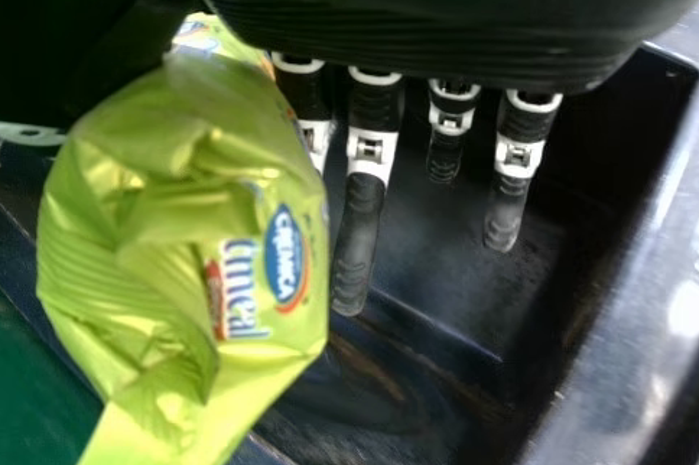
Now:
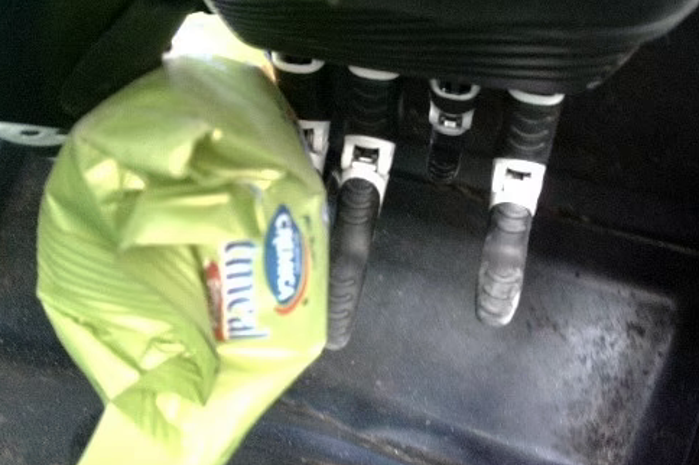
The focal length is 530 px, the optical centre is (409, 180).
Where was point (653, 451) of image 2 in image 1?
[526, 341]
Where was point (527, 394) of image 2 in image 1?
[441, 280]
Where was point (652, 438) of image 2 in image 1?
[527, 331]
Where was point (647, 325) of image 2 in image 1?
[540, 244]
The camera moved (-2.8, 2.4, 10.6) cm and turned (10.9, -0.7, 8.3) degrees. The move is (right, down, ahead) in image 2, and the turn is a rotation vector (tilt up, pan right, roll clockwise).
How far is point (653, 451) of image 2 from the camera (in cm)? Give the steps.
Same point in image 1: (526, 341)
Lens distortion: too large to triangulate
Depth ~ 28.8 cm
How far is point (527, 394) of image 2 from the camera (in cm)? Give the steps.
Same point in image 1: (441, 280)
Lens distortion: too large to triangulate
Depth ~ 34.3 cm
